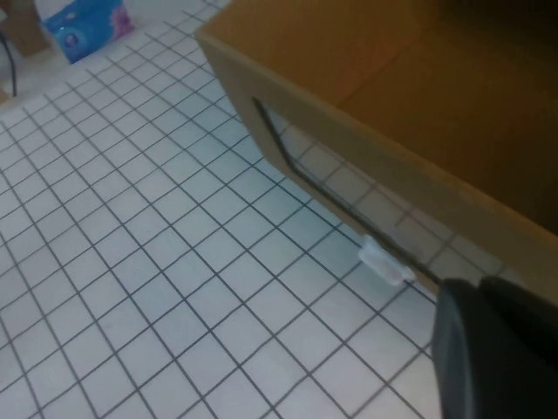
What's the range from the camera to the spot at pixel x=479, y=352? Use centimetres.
Roughly 8.3 centimetres from the viewpoint.
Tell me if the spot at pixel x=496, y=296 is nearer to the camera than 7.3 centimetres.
No.
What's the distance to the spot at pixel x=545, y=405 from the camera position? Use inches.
The depth is 2.7 inches.
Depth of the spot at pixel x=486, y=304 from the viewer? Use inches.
I'd estimate 3.9 inches.
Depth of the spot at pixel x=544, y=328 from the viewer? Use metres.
I'd say 0.091 metres.
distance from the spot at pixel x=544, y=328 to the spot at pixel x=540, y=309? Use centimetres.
About 0.7 centimetres, straight-line.
